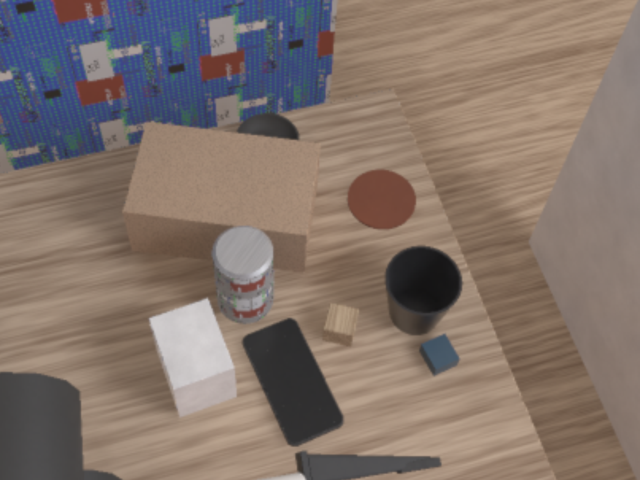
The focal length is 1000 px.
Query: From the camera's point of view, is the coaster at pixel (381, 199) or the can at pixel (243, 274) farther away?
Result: coaster
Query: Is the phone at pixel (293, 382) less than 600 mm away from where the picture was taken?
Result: Nope
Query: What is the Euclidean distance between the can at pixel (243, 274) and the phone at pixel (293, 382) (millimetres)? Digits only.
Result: 148
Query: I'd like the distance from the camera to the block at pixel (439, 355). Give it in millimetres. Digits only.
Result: 1132
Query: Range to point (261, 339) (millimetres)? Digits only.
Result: 1146
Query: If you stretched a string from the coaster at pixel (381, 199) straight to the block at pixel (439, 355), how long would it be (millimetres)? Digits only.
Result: 222
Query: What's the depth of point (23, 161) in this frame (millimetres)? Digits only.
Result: 1691
